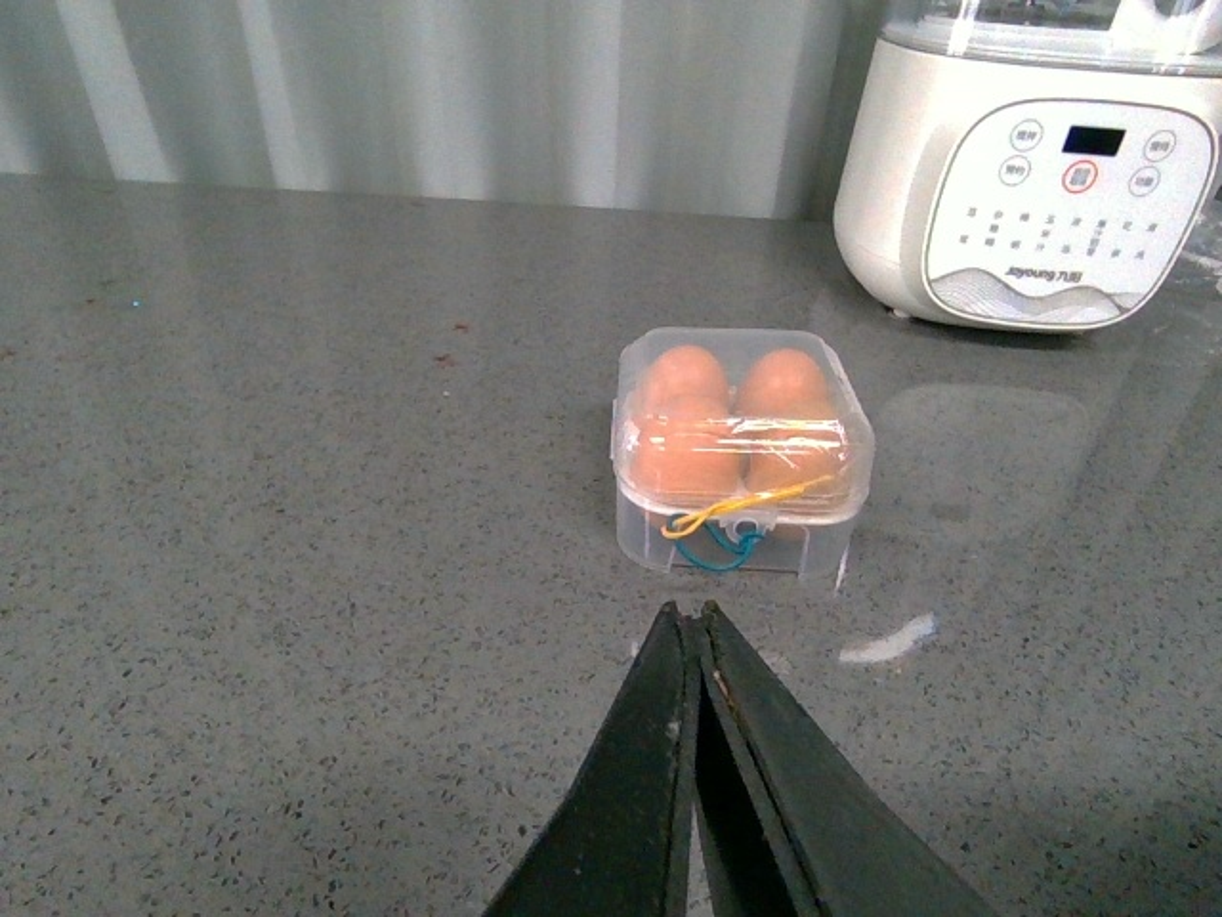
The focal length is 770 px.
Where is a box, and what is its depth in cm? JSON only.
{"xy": [739, 428], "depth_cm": 29.1}
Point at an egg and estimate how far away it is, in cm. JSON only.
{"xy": [787, 381], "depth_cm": 32.4}
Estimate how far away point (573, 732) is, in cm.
24.2
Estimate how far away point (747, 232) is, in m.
0.699
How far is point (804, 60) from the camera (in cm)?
66.1
